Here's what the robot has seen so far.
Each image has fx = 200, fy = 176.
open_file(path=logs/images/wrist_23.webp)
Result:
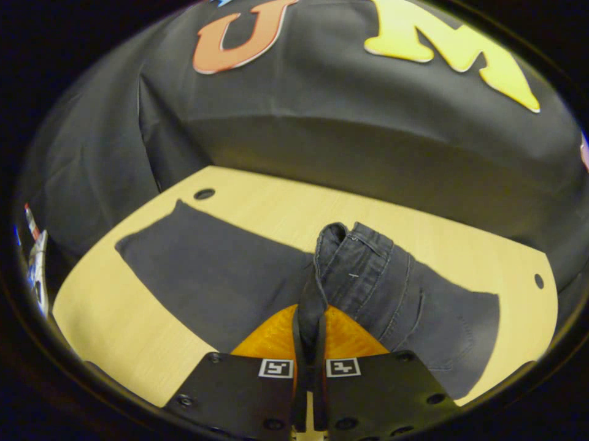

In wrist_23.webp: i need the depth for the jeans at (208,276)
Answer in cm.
The jeans at (208,276) appear at a camera distance of 22.7 centimeters.
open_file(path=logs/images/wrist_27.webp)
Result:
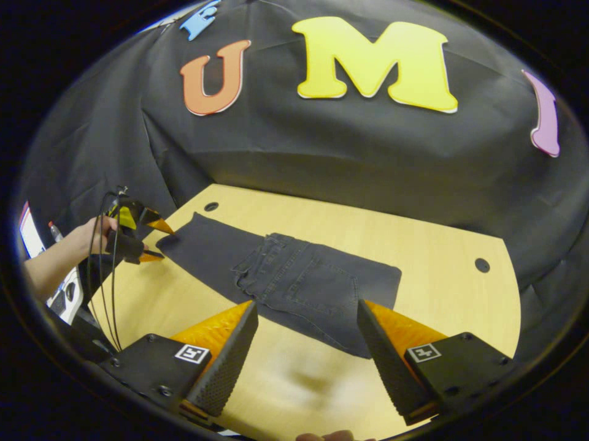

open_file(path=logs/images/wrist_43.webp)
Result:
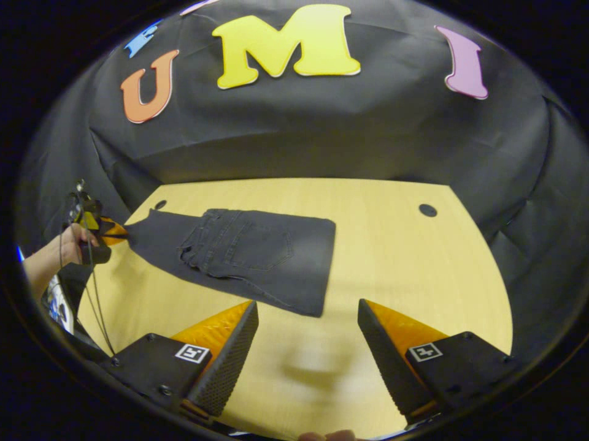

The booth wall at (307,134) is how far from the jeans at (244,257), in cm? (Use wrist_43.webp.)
The 3D distance between the jeans at (244,257) and the booth wall at (307,134) comes to 36.6 centimeters.
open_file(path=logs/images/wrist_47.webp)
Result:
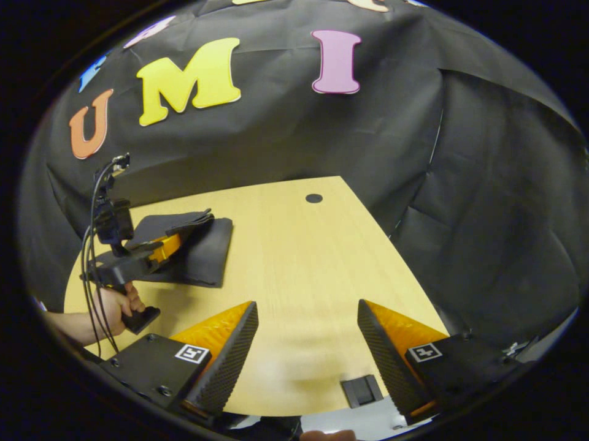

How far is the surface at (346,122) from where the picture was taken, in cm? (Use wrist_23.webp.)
The camera sees the surface at (346,122) at a depth of 29.0 centimeters.
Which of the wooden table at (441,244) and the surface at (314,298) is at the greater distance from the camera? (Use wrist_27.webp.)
Of the two, the wooden table at (441,244) and the surface at (314,298), the farther is the wooden table at (441,244).
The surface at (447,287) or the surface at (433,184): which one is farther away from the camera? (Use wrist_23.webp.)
Checking the surface at (447,287) against the surface at (433,184), the farther from the camera turns out to be the surface at (433,184).
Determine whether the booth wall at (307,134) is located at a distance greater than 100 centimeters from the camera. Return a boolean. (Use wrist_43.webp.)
false
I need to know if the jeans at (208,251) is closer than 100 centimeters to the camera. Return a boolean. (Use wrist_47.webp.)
true
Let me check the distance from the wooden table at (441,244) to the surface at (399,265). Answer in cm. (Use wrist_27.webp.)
The straight-line distance between the wooden table at (441,244) and the surface at (399,265) is 15.5 centimeters.
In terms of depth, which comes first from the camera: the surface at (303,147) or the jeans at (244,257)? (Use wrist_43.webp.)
Between the surface at (303,147) and the jeans at (244,257), the one that comes first in depth is the jeans at (244,257).
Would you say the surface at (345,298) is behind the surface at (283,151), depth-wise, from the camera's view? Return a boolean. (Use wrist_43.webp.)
false
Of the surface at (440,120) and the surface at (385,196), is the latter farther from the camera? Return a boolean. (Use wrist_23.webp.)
true
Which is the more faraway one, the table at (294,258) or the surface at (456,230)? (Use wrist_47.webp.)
Of the table at (294,258) and the surface at (456,230), the one sitting further away is the surface at (456,230).
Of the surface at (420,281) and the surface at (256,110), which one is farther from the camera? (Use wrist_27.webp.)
Between the surface at (256,110) and the surface at (420,281), the one lying at greater depth is the surface at (256,110).
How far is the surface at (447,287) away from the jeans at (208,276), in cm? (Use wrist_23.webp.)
Between the surface at (447,287) and the jeans at (208,276), the distance is 31.8 centimeters.
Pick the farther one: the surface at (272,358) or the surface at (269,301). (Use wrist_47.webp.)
Of the surface at (272,358) and the surface at (269,301), the camera is farther from the surface at (269,301).
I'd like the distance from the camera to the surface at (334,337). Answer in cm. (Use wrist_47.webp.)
The distance between the lens and the surface at (334,337) is 27.0 centimeters.
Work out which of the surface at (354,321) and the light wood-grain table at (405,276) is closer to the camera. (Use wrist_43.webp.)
Measured from the camera, the closer of the surface at (354,321) and the light wood-grain table at (405,276) is the surface at (354,321).
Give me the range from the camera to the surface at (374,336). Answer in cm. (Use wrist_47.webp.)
As far as I can tell, the surface at (374,336) is 9.6 centimeters from the camera.
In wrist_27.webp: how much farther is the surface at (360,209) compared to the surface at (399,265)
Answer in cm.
Subtracting the depth of the surface at (399,265) from that of the surface at (360,209) gives 17.7 centimeters.
